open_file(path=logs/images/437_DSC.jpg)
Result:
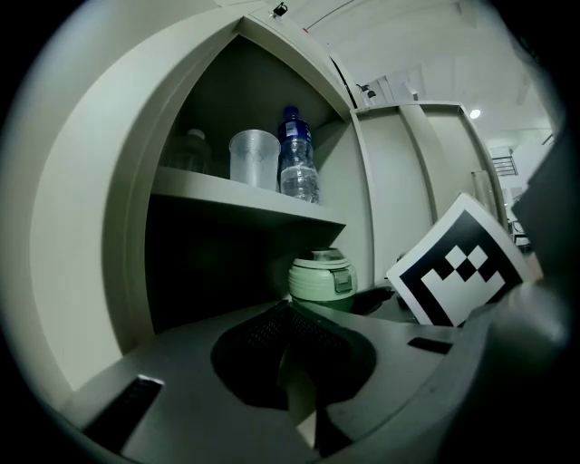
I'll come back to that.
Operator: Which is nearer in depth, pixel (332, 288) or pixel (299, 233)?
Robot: That's pixel (332, 288).
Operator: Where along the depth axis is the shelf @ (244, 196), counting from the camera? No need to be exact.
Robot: I'd say 11 centimeters.
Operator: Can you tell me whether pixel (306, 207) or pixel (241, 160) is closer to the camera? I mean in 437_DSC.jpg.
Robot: Pixel (241, 160) is in front.
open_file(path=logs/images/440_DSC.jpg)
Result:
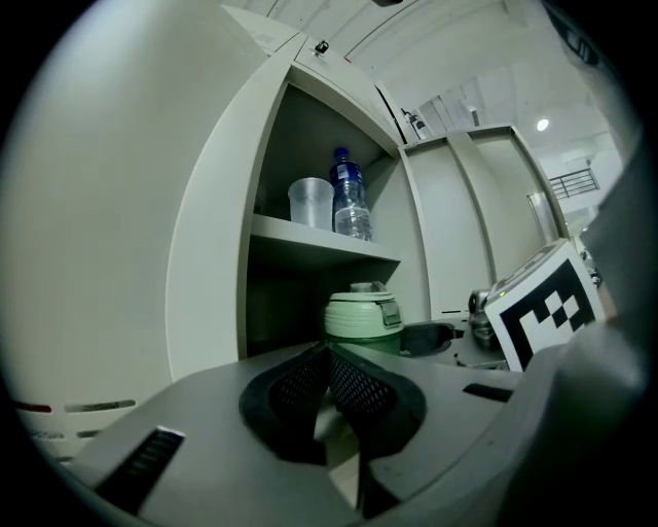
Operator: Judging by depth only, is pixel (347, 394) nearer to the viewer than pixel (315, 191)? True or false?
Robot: true
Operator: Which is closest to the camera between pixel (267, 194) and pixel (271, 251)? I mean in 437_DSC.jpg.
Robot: Pixel (267, 194).
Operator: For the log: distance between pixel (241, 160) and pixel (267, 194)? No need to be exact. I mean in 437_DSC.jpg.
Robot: About 5 centimeters.
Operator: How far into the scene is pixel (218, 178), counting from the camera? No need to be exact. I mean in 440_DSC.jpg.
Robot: 7 centimeters or so.
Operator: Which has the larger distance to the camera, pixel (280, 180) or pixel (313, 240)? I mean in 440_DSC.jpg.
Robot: Farther: pixel (280, 180)
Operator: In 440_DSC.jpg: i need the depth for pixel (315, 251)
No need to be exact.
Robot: That's 19 centimeters.
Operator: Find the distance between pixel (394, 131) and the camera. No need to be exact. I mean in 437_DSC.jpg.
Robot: Estimated at 18 centimeters.
